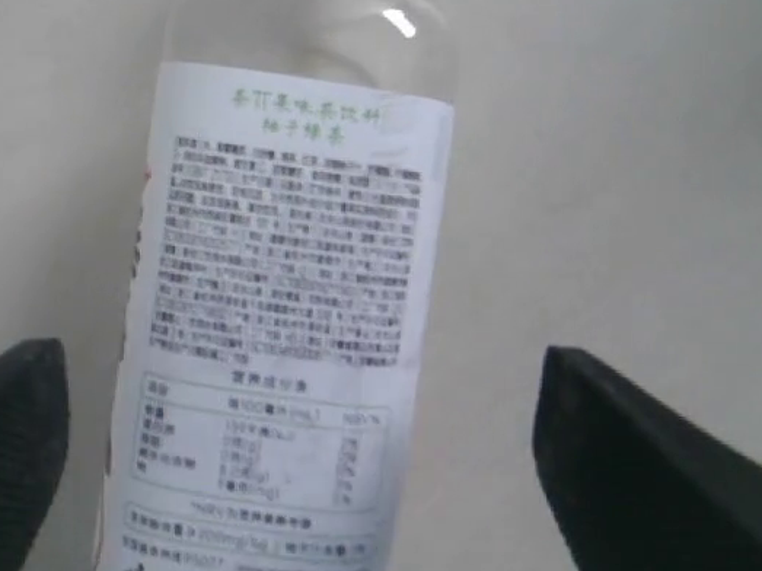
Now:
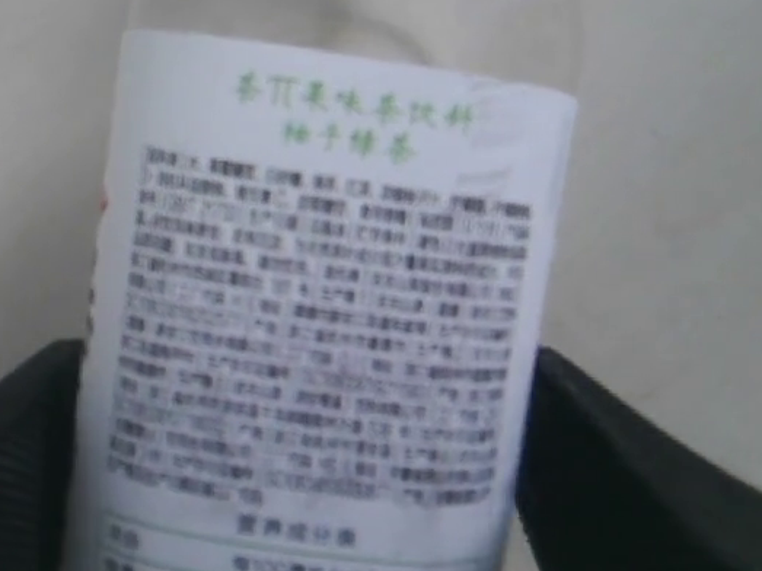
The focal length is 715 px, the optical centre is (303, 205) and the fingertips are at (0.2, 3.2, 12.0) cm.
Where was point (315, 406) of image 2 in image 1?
[283, 300]
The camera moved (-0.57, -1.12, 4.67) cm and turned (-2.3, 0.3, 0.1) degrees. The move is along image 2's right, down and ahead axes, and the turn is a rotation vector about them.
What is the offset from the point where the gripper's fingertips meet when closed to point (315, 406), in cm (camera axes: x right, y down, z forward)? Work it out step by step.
Same point in image 1: (283, 300)
Lens distortion: small
Without the rotation = (283, 300) rotated by (2.3, -0.3, -0.1) degrees = (279, 271)
Parallax in y = 271 - 406 = -135 px
Pixels from centre = 271 - 205 = 66 px
Depth = (focal length * move down - pixels from centre * move ahead) / parallax = (715 * (-1.12) - 66 * 4.67) / (-135) = (-800.8 - 308.22) / (-135) = -1109.02 / (-135) = 8.2 cm
Right of the camera = (x - centre x) * depth / focal length = (315 - 303) * 8.2 / 715 = 0.1 cm
Down from the camera = (y - centre y) * depth / focal length = (406 - 205) * 8.2 / 715 = 2.3 cm
Offset = (right, down, depth) - fingertips = (0.1, 2.3, 8.2) - (0.2, 3.2, 12.0) = (-0.1, -0.9, -3.8) cm
Would the fingertips close on that exact spot? no
